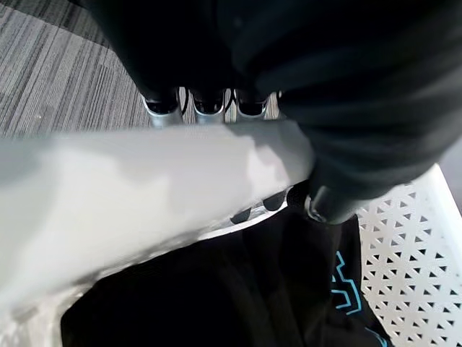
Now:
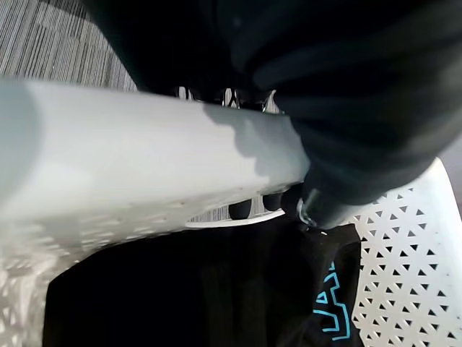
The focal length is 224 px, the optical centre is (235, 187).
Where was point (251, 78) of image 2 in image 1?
on the gripper
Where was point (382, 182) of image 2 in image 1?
on the gripper
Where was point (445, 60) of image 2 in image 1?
on the gripper
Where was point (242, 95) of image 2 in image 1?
on the gripper
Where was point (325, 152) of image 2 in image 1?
on the gripper
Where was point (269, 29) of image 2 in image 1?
on the gripper
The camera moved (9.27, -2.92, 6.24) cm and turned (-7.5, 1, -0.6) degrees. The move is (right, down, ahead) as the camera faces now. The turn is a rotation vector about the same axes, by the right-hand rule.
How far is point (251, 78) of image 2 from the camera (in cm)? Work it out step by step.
In image 1: it moves with the camera, so can't triangulate
Depth ≈ 6.7 cm
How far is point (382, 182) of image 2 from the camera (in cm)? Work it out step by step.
In image 1: it moves with the camera, so can't triangulate
Depth ≈ 6.6 cm
